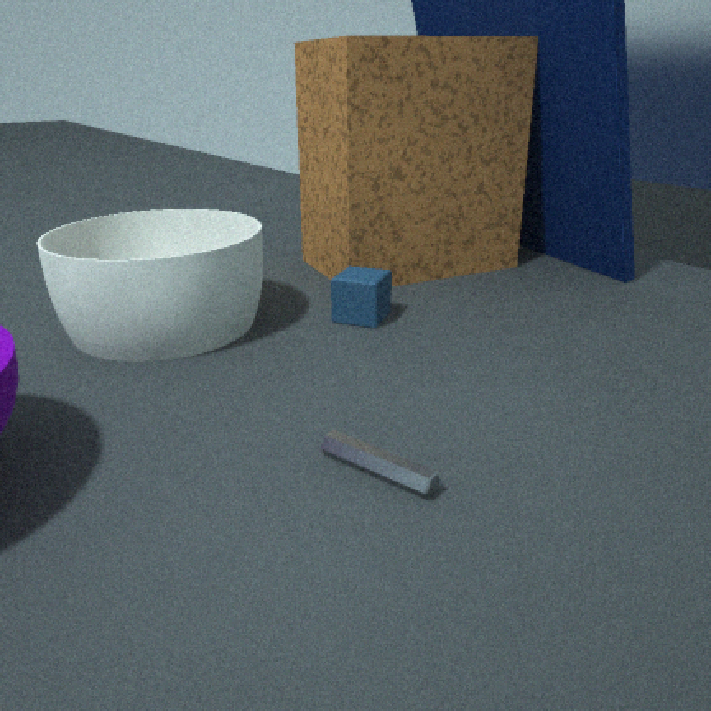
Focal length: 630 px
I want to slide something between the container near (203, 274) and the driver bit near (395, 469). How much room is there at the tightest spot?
8.2 cm

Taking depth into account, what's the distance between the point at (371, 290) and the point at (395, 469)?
11.0 cm

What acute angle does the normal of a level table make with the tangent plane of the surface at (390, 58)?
0°

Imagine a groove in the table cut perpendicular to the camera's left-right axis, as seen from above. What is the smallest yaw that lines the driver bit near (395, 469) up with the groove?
53°

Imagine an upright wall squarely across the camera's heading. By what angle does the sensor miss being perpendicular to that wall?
65°

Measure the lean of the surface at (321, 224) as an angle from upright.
0°

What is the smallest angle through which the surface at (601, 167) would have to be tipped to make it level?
76°

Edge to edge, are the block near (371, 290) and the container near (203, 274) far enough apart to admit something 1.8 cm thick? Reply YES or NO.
YES

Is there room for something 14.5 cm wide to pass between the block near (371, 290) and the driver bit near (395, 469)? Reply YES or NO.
NO

